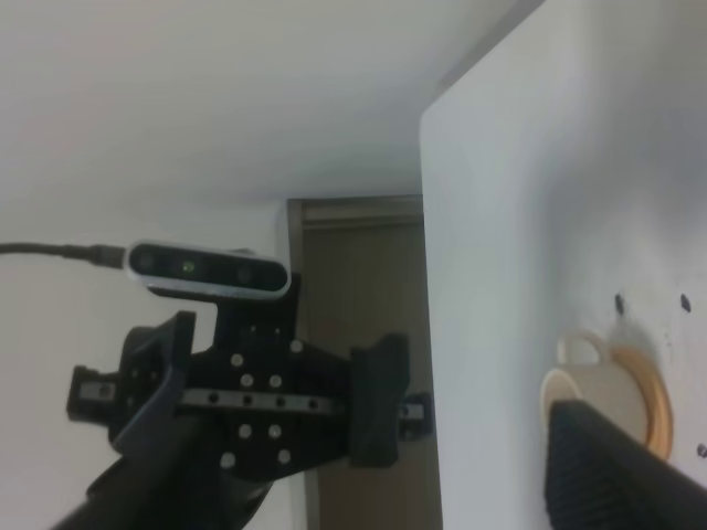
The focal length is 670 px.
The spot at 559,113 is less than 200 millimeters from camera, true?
No
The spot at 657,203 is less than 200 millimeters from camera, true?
No
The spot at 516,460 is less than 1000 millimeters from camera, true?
Yes
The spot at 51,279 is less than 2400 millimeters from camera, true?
Yes
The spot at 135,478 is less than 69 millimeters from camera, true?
No
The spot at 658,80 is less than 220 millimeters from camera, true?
No
